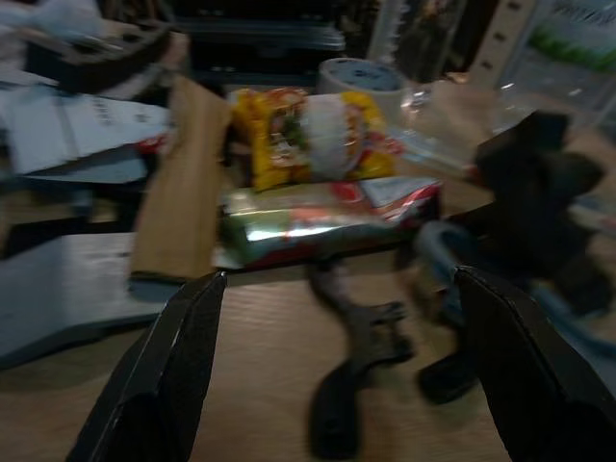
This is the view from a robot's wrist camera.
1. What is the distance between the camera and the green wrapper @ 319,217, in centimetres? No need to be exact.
23 centimetres
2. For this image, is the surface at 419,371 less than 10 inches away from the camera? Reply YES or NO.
YES
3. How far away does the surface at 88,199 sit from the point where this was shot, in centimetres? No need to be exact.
22 centimetres
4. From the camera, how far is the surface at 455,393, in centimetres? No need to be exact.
16 centimetres
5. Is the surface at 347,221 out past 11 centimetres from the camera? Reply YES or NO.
YES
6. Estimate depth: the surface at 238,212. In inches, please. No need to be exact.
9 inches
